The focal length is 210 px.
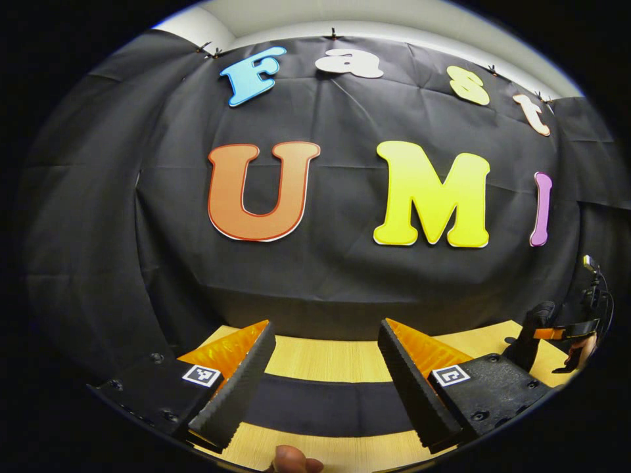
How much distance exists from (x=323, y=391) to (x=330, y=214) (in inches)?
17.48

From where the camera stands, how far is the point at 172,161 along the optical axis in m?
0.42

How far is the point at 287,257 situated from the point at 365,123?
0.36 metres

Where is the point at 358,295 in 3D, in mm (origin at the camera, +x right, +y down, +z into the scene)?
(87, 137, 409)

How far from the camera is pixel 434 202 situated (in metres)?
0.37

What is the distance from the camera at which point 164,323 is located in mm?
475

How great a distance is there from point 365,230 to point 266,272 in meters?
0.23

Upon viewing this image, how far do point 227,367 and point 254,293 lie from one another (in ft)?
1.25

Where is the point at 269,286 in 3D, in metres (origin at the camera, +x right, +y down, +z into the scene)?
(-0.100, 0.120, 0.434)

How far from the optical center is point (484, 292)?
0.39 m

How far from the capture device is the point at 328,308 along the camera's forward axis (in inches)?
16.71

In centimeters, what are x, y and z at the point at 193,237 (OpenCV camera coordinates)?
(-29.5, 0.1, 44.7)

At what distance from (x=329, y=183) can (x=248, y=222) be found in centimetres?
19.1

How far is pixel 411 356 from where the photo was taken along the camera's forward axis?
84 mm

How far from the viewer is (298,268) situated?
1.376 ft

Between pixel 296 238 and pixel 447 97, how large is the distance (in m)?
0.56

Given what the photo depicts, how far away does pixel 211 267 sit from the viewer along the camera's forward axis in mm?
452

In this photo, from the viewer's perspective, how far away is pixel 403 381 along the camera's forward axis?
0.247 feet
